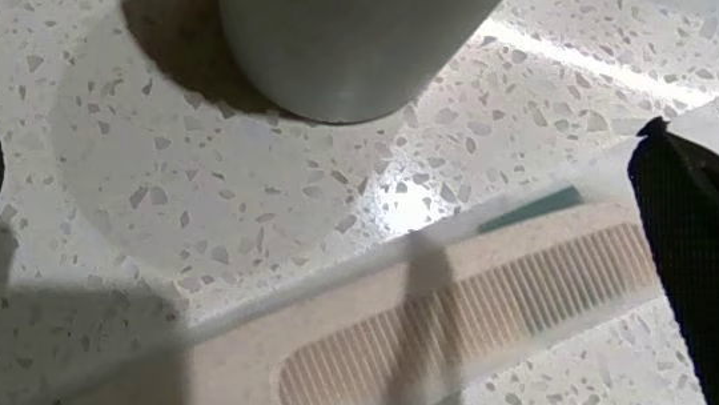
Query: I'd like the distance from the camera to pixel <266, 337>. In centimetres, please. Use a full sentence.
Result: In camera coordinates, pixel <266, 337> has a depth of 20.1cm.
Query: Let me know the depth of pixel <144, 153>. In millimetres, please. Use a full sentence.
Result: Measured from the camera, pixel <144, 153> is 211mm away.
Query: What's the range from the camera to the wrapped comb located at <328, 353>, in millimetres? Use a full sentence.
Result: Measured from the camera, the wrapped comb located at <328, 353> is 203mm away.
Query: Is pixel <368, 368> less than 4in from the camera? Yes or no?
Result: no
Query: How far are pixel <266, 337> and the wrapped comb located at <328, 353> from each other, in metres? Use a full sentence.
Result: A straight line from pixel <266, 337> to the wrapped comb located at <328, 353> would be 0.015m long.
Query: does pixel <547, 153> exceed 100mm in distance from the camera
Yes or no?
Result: yes
